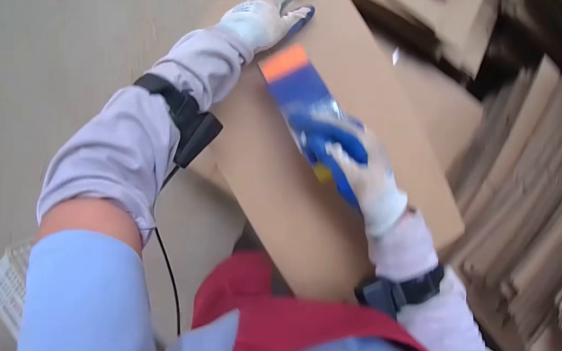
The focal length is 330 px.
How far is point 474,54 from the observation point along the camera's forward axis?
2.599 feet

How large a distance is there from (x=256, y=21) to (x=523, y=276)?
56.9cm

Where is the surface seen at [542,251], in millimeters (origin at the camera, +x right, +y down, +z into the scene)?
(448, 129, 425)

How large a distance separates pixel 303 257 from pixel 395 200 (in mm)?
169

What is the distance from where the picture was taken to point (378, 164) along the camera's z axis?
1.051ft

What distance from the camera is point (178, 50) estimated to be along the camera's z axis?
316mm

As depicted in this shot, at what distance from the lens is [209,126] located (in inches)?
14.39

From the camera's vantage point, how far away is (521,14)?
0.666 metres

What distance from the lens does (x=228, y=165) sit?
465 mm

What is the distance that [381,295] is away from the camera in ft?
1.049

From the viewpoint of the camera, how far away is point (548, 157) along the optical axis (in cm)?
57.9

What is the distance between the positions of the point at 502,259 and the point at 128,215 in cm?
63.8

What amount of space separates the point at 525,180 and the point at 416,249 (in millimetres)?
522

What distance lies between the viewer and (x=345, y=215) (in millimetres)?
424

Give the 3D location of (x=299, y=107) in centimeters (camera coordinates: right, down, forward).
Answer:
(1.9, -7.3, 34.7)

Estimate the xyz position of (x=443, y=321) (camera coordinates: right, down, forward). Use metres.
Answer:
(0.175, 0.159, 0.302)
